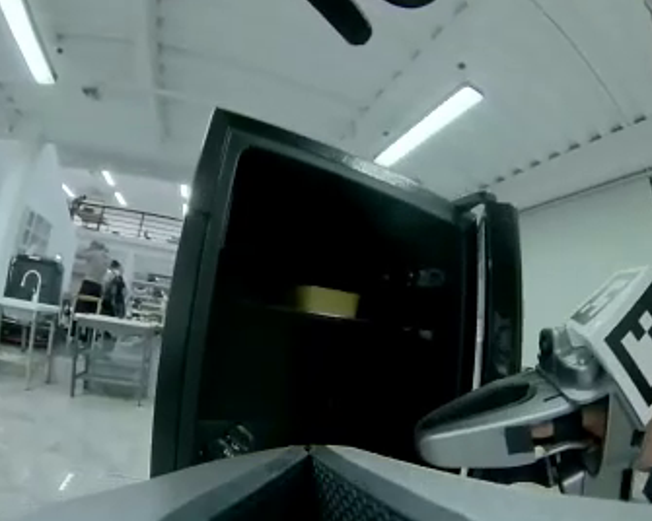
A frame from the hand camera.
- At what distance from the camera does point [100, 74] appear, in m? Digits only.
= 2.1
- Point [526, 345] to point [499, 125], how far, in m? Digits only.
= 2.4
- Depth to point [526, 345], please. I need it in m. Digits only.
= 3.0
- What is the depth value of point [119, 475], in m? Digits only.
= 1.1
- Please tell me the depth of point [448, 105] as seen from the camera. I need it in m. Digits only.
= 2.0
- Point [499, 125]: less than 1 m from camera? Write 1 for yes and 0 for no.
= 0
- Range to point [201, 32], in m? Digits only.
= 1.9
